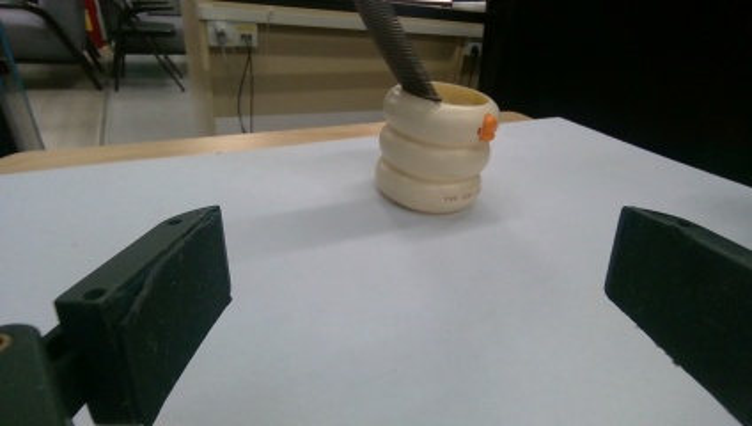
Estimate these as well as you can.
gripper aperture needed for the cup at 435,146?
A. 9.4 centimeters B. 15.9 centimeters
A
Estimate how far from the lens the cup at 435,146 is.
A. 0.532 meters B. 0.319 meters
B
